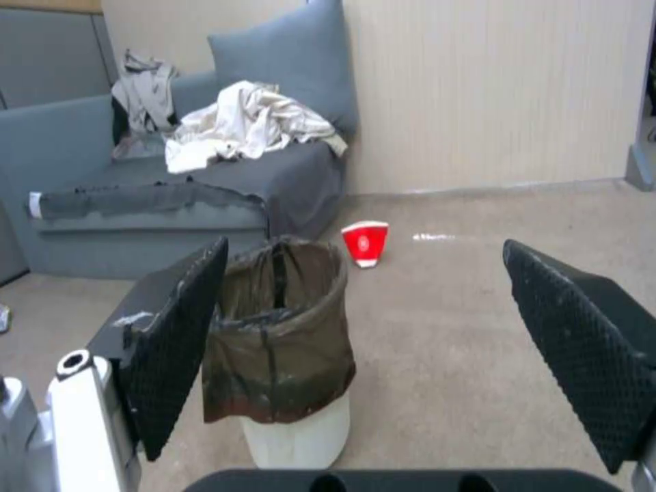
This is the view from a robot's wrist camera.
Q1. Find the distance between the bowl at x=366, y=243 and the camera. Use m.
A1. 1.09 metres, roughly.

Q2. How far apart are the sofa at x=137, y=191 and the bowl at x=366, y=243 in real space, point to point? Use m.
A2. I'd say 0.80 metres.

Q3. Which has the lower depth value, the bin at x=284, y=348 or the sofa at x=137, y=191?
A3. That's the bin.

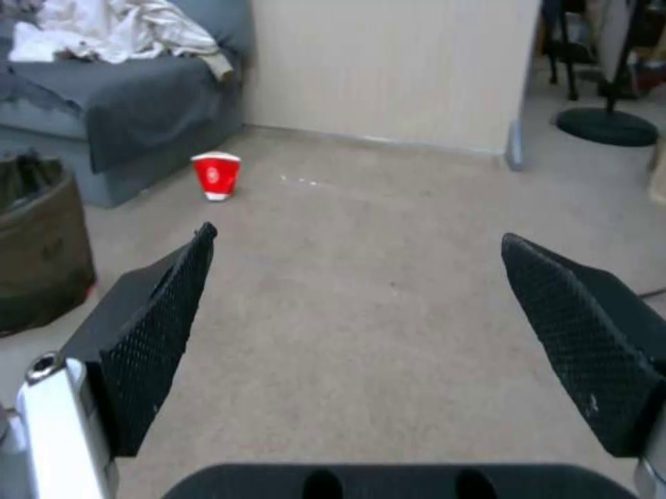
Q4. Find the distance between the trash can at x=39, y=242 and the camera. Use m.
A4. 0.49 metres, roughly.

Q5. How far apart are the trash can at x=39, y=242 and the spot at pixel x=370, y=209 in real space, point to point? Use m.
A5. I'd say 0.75 metres.

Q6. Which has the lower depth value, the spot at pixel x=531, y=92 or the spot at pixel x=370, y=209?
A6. That's the spot at pixel x=370, y=209.

